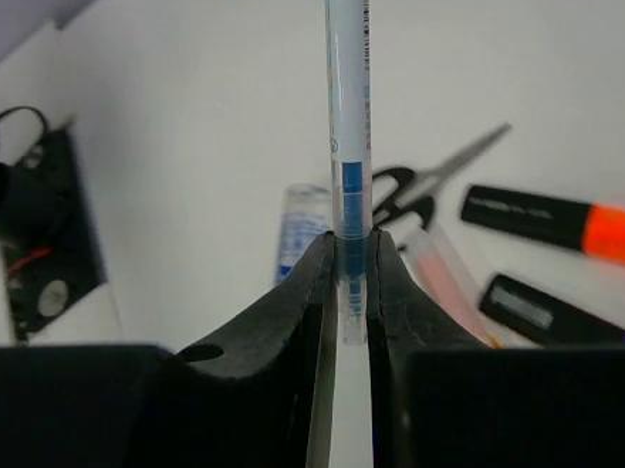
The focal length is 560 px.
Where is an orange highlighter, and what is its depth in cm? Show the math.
Position in the image: (604, 231)
Edges: (554, 245), (564, 200)
Size in the image = √((564 − 554)² + (245 − 200)²) = 46 px
Physical size ≈ 2.4 cm
Distance = focal length × physical size / size in the image = 560 × 2.4 / 46 = 29.2 cm
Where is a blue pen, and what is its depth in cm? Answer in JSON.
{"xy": [341, 88], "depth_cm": 13.1}
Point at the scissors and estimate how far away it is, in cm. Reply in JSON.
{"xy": [411, 196], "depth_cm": 35.5}
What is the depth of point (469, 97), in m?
0.370
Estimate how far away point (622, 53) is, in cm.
33.7
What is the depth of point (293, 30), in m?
0.472
